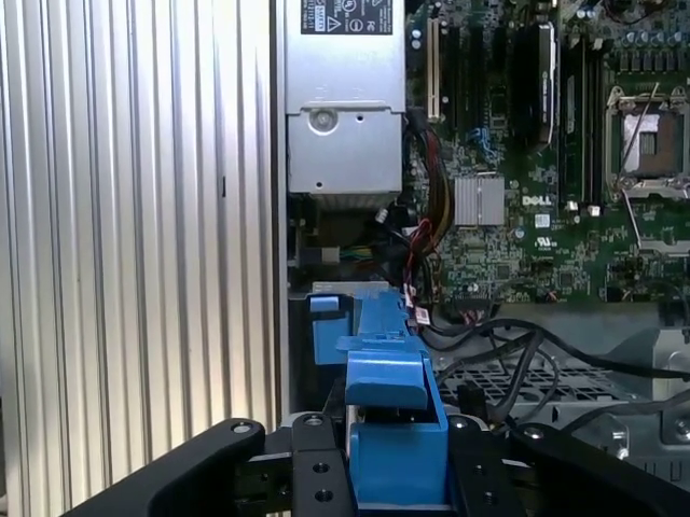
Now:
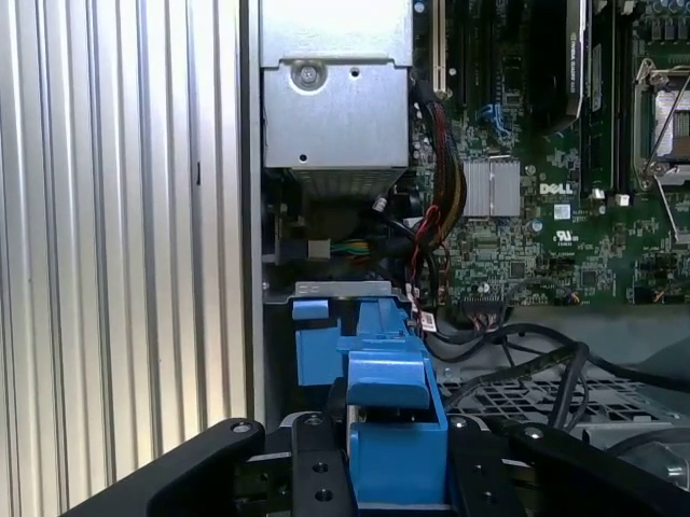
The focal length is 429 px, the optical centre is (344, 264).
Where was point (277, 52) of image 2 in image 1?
[299, 102]
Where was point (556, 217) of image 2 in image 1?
[537, 225]
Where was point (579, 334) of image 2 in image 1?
[557, 328]
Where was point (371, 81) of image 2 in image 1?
[372, 124]
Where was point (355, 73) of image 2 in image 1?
[360, 118]
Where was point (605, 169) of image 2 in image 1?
[578, 184]
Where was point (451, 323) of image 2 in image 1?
[444, 318]
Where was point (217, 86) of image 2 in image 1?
[240, 111]
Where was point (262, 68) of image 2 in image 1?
[287, 114]
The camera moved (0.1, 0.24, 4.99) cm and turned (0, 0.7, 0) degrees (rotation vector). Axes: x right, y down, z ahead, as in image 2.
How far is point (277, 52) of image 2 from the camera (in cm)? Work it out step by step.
In image 1: (299, 102)
Lens distortion: small
Corrected for the turn = (299, 102) rotated by (0, -0.7, 0) degrees = (294, 102)
Disparity in y = 102 − 52 = 50 px
Pixels from centre = 102 − 264 = -162 px
Depth = (focal length × move down − pixels from centre × move ahead) ÷ disparity = (429 × 0.24 − (-162) × 4.99) ÷ 50 = (102.96 − (-808.38)) ÷ 50 = 911.34 ÷ 50 = 18.2 cm
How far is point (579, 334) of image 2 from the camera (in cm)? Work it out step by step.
In image 1: (557, 328)
Lens distortion: small
Corrected for the turn = (557, 328) rotated by (0, -0.7, 0) degrees = (551, 328)
Disparity in x = 551 − 579 = -28 px
Pixels from centre = 551 − 344 = 207 px
Depth = (focal length × move right − pixels from centre × move ahead) ÷ disparity = (429 × 0.1 − 207 × 4.99) ÷ (-28) = (42.9 − 1032.93) ÷ (-28) = -990.03 ÷ (-28) = 35.4 cm
